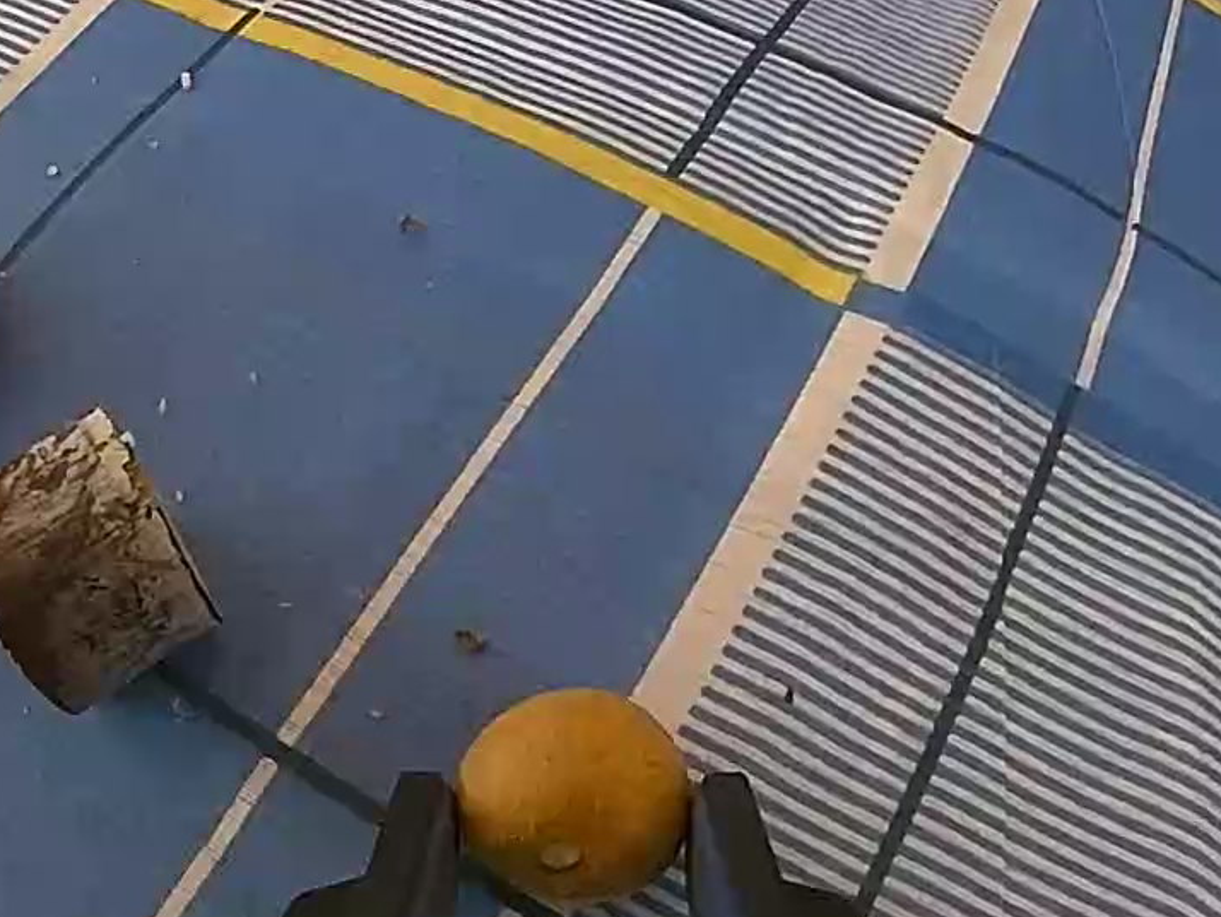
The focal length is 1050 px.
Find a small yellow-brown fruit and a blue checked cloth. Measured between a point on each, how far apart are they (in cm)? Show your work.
Small yellow-brown fruit: at (577, 775), depth ≈ 11.5 cm
Blue checked cloth: at (936, 100), depth ≈ 18.8 cm
Difference in the image plane ≈ 13.3 cm
Depth difference = 18.8 − 11.5 = 7.3 cm
Straight-line distance = √(difference in the image plane² + depth difference²) = √(13.3² + 7.3²) = 15.2 cm
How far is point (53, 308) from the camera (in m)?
0.162
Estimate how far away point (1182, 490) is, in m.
0.156
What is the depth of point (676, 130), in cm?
18.1
